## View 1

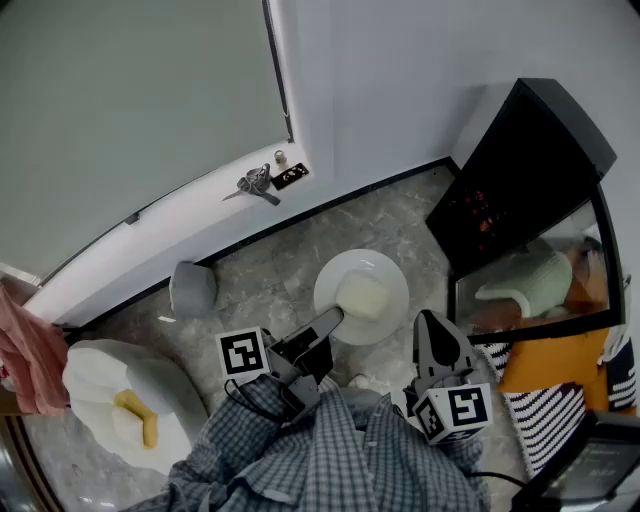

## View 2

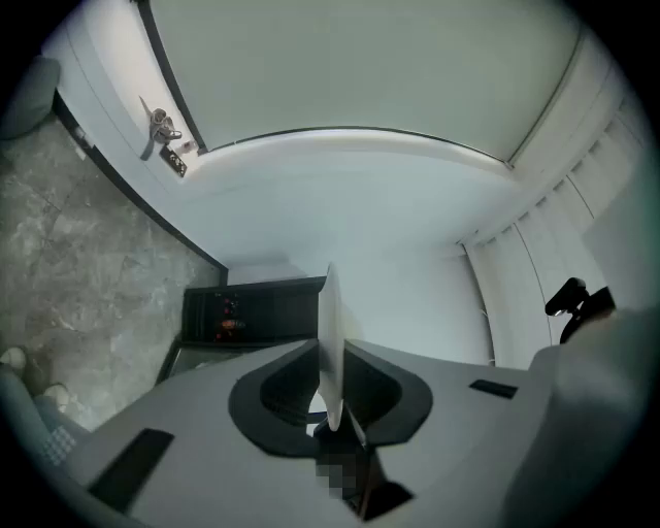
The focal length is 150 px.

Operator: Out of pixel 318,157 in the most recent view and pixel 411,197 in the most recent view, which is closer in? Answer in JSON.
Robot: {"value": "pixel 318,157 in the most recent view"}
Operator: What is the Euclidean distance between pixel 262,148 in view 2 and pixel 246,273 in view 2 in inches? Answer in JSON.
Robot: {"value_in": 40.4}
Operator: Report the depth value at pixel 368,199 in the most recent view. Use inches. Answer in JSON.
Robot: {"value_in": 30.3}
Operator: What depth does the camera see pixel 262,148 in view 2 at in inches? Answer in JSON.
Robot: {"value_in": 19.8}
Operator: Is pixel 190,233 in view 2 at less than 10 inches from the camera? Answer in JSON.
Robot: {"value": false}
